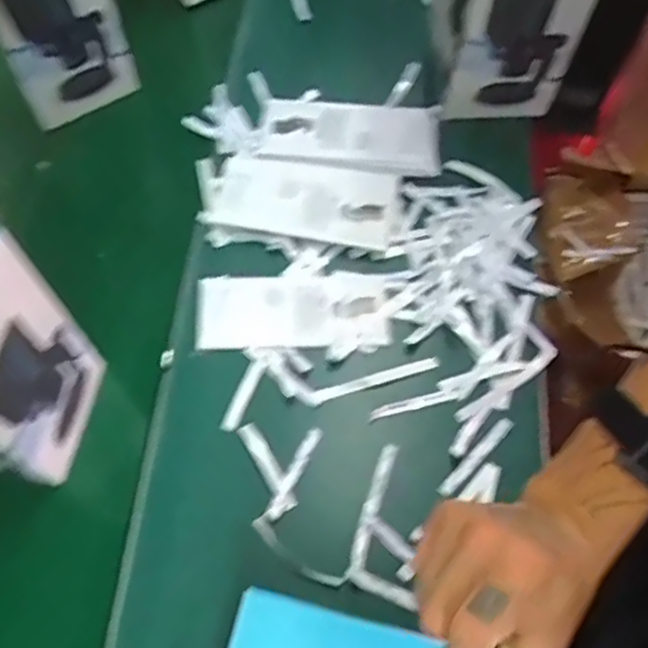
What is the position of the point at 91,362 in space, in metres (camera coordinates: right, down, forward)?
(-0.204, 0.034, 0.596)

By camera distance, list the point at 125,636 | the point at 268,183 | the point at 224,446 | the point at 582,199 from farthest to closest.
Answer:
the point at 582,199 → the point at 268,183 → the point at 224,446 → the point at 125,636

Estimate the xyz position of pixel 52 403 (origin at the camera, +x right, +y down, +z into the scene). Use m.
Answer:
(-0.220, 0.065, 0.550)

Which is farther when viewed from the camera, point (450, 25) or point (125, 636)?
point (450, 25)

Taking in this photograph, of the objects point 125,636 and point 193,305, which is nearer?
point 125,636

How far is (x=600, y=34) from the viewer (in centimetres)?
123.5

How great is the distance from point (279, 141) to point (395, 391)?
30.3 cm

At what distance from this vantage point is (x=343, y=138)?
732mm

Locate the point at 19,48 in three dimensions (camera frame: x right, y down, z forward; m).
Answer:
(-0.293, -0.266, 0.654)

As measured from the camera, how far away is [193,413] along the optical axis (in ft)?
1.98

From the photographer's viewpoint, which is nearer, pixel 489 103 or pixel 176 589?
pixel 176 589

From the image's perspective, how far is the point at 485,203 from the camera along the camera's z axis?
714 millimetres

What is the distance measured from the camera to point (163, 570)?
1.829 feet

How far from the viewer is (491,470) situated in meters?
0.60

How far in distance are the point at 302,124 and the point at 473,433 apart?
376mm

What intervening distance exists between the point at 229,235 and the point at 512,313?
0.29 metres

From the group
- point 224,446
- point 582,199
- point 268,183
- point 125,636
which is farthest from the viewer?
point 582,199

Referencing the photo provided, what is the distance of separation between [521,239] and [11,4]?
535mm

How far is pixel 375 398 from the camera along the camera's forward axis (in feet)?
2.05

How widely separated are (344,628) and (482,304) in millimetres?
404

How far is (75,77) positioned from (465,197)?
0.43 meters

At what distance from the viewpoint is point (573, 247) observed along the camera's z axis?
990mm

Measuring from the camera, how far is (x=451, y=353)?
64.6 cm
